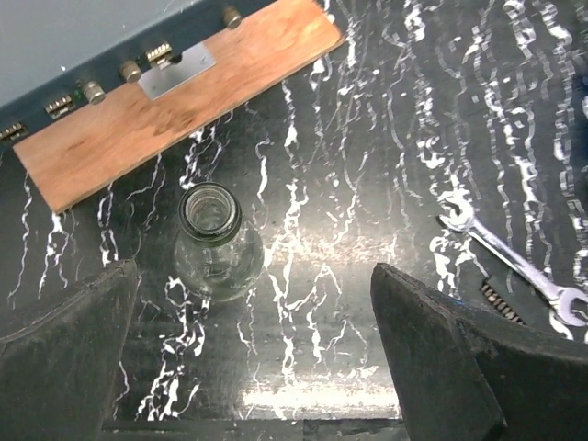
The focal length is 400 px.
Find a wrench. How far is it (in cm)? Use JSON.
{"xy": [461, 222], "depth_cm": 50.7}
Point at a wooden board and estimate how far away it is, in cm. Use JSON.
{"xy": [107, 138], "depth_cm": 48.9}
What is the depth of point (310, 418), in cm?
45.3
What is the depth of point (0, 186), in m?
0.483
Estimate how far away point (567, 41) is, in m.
0.575
